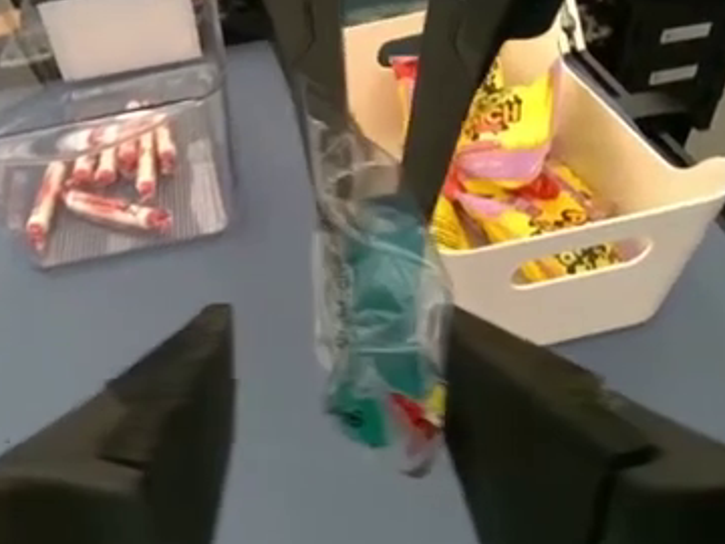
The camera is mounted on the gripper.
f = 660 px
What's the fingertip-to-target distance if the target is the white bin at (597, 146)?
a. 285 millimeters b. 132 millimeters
a.

